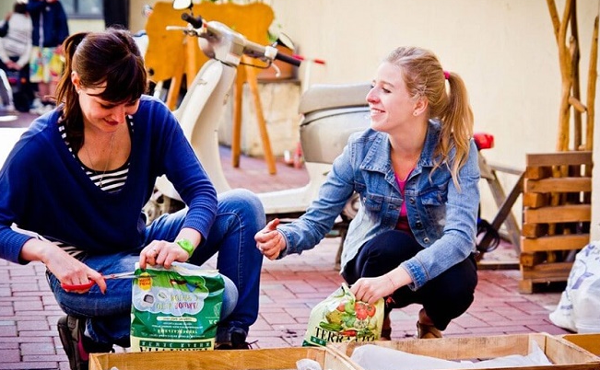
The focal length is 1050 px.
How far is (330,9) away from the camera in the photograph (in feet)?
35.3

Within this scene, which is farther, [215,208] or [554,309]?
[554,309]

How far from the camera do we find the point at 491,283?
5.68m

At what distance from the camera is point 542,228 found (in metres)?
5.53

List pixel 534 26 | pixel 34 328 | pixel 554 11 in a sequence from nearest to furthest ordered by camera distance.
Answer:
pixel 34 328, pixel 554 11, pixel 534 26

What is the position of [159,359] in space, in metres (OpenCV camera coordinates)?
(-0.42, 0.52, 3.11)

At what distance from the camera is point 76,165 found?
11.2 ft

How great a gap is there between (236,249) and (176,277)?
0.47 meters

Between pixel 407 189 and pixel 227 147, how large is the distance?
839 cm

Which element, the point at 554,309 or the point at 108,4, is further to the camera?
the point at 108,4

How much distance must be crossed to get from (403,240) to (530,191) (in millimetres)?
1825

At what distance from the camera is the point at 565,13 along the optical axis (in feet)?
18.3

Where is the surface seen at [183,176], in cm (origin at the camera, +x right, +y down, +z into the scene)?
(-40, -3, 364)

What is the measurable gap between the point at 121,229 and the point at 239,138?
6.63m

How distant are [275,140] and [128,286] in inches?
302

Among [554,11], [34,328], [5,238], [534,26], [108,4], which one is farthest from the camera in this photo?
[108,4]

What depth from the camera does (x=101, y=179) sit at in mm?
3486

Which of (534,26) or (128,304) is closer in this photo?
(128,304)

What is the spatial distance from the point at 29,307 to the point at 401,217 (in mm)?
1951

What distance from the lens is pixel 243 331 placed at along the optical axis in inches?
141

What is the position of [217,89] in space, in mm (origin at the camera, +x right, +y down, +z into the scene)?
(-487, -560, 6158)

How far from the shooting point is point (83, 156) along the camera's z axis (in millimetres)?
3460

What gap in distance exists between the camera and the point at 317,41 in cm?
1120
